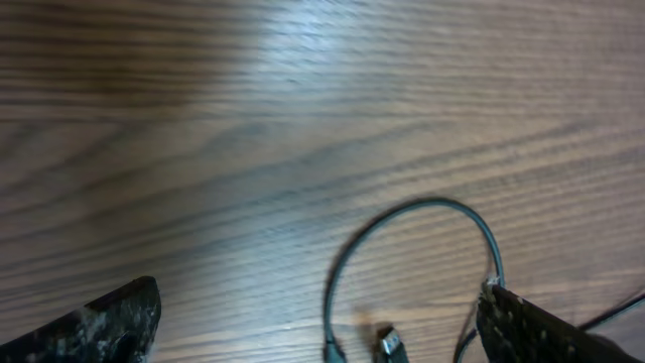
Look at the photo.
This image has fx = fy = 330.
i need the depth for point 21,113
119 millimetres.
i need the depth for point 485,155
178 millimetres.
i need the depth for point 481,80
159 millimetres.
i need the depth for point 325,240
175 millimetres.
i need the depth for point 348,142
155 millimetres.
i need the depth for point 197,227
154 millimetres.
